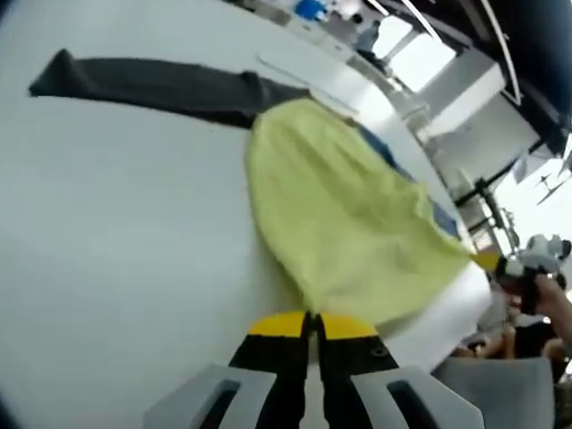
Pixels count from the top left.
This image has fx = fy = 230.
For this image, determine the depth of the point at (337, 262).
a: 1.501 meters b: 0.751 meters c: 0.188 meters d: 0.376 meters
c
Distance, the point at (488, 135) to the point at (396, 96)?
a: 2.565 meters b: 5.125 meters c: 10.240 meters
a
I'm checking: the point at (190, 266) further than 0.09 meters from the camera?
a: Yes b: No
a
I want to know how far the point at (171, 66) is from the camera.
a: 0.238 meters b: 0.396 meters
a
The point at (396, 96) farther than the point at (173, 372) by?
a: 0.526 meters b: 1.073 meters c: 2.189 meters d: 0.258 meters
c
